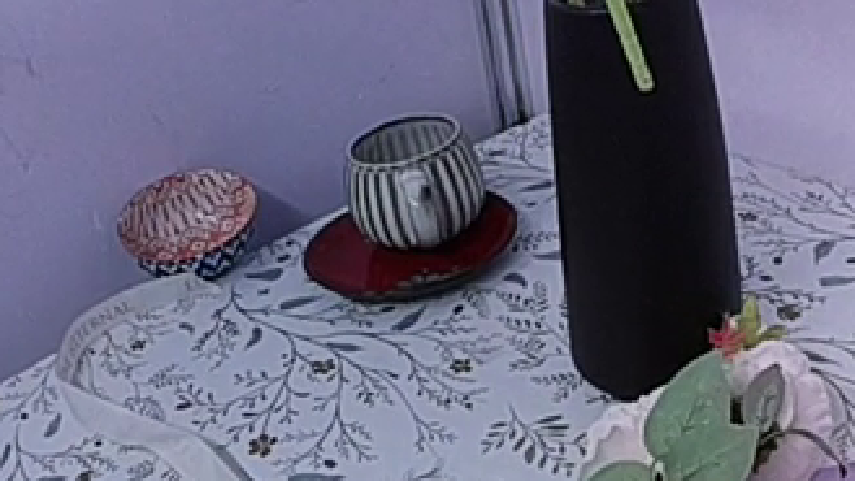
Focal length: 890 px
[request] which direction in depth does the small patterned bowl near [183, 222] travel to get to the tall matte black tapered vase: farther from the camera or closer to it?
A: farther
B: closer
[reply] B
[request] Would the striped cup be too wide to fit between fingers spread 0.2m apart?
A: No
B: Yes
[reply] A
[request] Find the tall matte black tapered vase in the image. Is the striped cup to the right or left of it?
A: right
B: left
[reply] B
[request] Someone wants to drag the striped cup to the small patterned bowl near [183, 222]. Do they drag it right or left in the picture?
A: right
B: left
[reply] B
